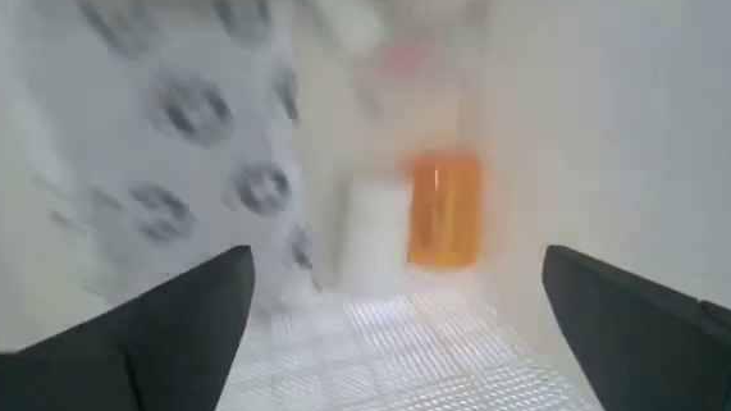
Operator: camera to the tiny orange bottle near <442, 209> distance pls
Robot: 23.3 cm
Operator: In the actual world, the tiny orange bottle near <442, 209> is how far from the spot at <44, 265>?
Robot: 20.9 cm
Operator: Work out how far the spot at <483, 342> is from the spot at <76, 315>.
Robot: 21.4 cm
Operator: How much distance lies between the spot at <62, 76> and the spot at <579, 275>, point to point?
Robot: 20.8 cm
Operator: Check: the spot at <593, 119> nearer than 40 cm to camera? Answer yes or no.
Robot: yes
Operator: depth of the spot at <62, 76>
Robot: 17.2 cm
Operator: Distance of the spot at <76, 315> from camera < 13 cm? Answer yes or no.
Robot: no
